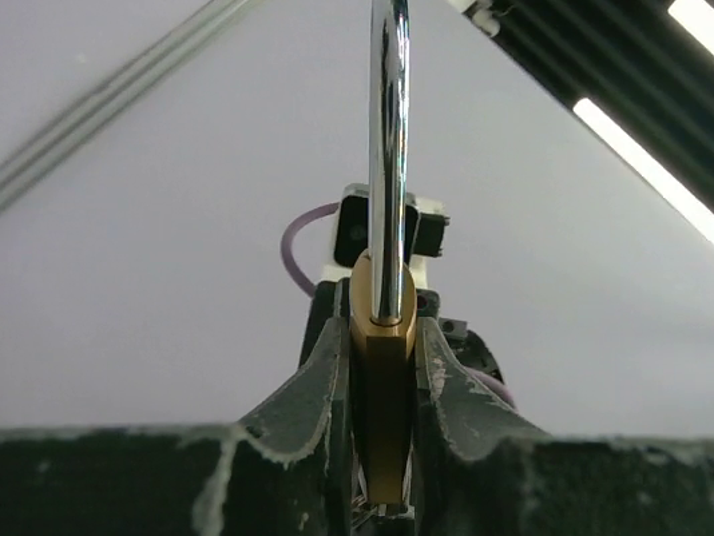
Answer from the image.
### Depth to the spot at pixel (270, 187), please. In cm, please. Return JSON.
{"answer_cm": 75.7}

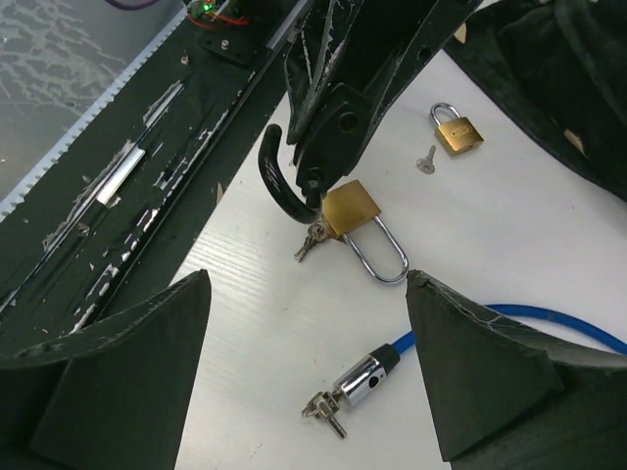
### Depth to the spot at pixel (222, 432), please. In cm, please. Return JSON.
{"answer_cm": 30.3}

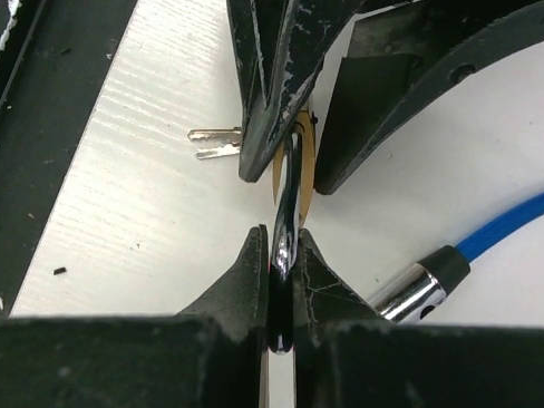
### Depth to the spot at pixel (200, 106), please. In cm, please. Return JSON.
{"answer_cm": 22.0}

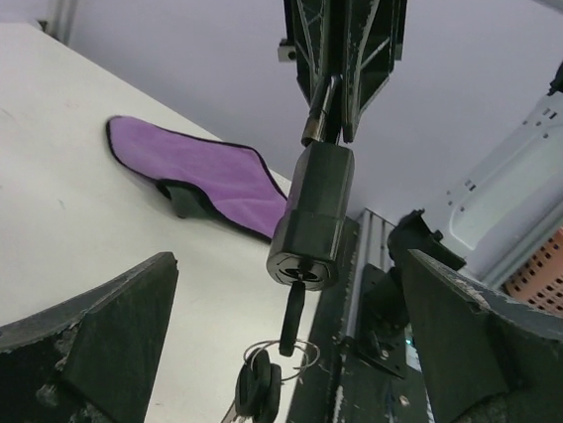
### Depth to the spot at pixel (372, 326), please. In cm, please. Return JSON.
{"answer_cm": 49.0}

